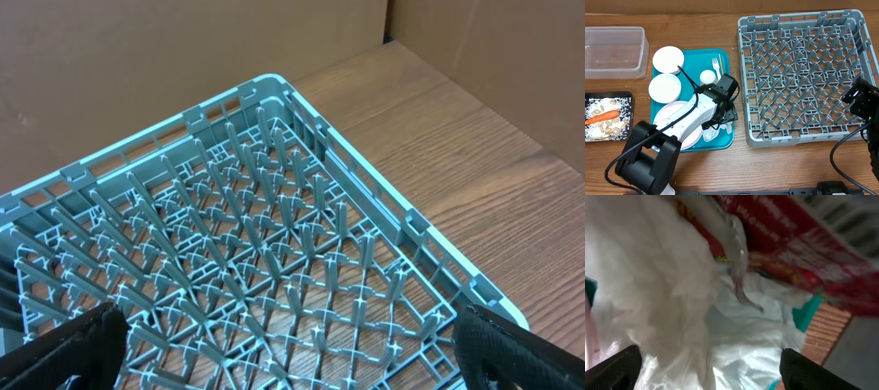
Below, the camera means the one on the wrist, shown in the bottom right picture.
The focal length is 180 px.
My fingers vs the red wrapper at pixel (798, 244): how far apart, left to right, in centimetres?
Best guess: 2.3 centimetres right.
